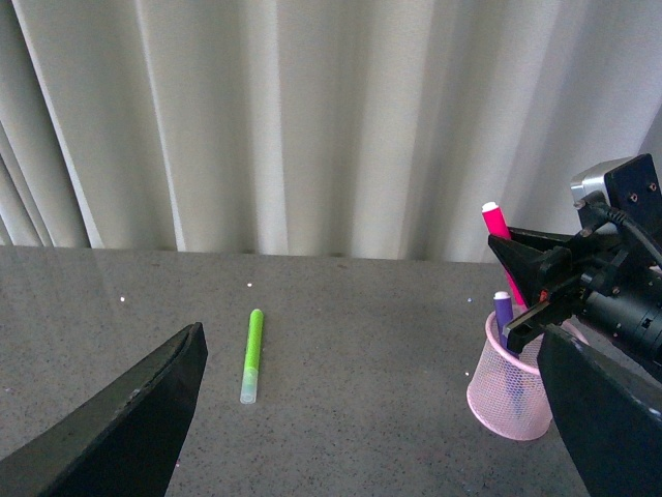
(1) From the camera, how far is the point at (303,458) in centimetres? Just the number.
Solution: 36.8
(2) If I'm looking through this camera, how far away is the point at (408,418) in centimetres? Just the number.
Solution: 41.0
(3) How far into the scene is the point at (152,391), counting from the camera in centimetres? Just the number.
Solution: 7.5
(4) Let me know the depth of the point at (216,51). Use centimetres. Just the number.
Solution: 51.6
